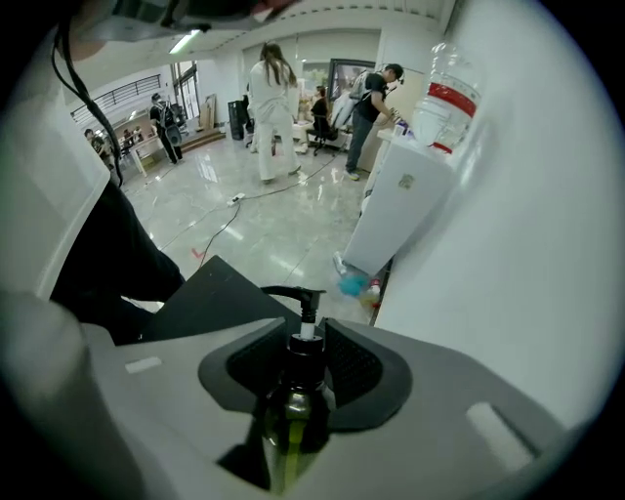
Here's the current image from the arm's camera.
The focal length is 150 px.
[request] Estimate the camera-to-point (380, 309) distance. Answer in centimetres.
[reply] 82.9
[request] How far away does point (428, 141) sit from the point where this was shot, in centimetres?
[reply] 41.6
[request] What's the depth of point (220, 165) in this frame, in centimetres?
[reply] 202.8
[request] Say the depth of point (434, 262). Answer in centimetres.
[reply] 47.7
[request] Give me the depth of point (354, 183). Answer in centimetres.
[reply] 193.0
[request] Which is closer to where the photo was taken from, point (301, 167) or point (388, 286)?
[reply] point (388, 286)
